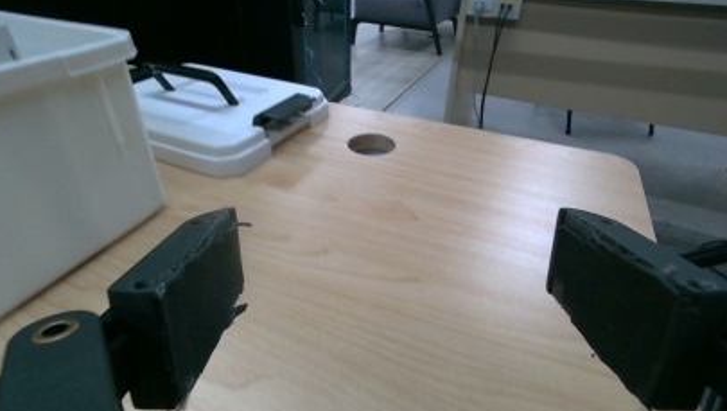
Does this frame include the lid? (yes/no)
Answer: yes
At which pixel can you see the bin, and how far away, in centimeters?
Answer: x=56, y=162, 21.9 centimetres
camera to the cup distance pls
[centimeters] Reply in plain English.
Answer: I don't see any cup in this image.
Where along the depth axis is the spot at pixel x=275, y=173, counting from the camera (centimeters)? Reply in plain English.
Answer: Roughly 35.3 centimetres from the viewpoint.
